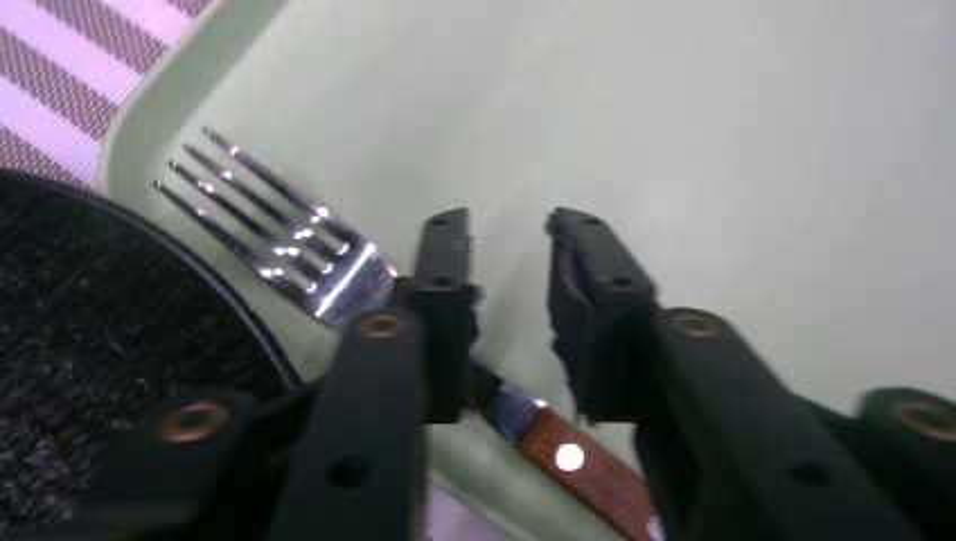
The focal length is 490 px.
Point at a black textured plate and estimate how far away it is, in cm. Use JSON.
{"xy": [127, 327], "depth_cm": 11.2}
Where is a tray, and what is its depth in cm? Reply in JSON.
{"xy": [742, 129], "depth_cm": 14.2}
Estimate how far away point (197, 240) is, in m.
0.128
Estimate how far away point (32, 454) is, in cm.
11.2
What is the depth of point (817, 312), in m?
0.133
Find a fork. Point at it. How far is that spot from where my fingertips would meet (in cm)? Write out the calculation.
Where the fingertips would meet: at (521, 279), depth: about 11.2 cm
Fork: at (328, 267), depth: about 12.9 cm
Ahead = object depth - fingertip depth = 12.9 - 11.2 = 1.7 cm
Right of the fingertips: about -4.9 cm
Down from the fingertips: about -0.3 cm
Distance = sqrt(ahead^2 + right^2 + down^2) = sqrt(1.7^2 + (-4.9)^2 + (-0.3)^2) = 5.2 cm
